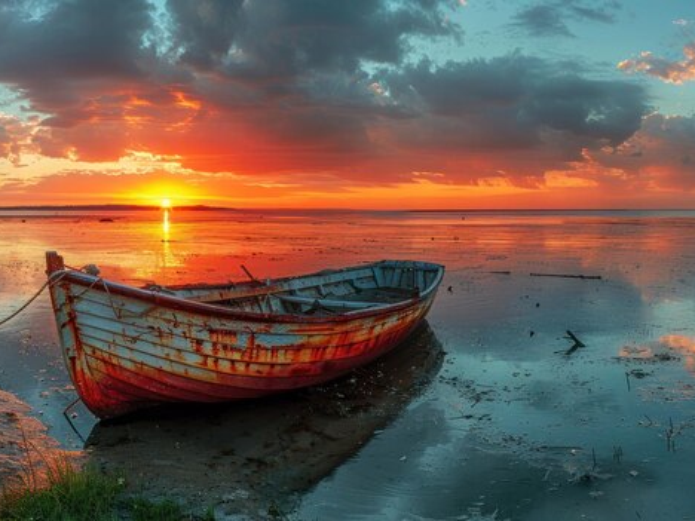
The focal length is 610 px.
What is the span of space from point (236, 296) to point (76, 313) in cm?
448

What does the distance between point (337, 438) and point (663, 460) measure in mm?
4711

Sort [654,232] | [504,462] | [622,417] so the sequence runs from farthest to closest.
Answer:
[654,232] → [622,417] → [504,462]

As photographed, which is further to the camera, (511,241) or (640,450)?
(511,241)

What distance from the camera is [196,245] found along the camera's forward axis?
48.4 meters

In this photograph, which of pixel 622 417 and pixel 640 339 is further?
pixel 640 339

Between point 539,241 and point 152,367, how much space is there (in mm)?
46335

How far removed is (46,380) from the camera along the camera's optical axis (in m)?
12.3

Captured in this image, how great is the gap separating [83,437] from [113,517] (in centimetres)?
385

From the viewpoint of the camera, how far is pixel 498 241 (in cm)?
5185

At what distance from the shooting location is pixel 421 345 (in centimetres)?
1587

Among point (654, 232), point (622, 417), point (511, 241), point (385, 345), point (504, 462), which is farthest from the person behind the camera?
point (654, 232)

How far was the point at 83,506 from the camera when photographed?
6251 millimetres

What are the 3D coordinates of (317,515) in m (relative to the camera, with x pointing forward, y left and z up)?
(7.14, 0.35, -3.00)

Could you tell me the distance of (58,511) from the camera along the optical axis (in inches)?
234

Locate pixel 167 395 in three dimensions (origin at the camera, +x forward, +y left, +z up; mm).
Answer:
(9801, 2885, -2166)

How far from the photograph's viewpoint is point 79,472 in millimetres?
6893

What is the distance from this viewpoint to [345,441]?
9418mm

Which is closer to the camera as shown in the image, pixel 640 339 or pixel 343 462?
pixel 343 462

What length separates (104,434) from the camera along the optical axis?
9536mm

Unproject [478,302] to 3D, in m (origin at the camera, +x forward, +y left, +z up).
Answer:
(21.47, -4.68, -1.48)

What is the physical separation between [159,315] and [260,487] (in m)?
3.08

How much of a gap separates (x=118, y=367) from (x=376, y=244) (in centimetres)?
3967
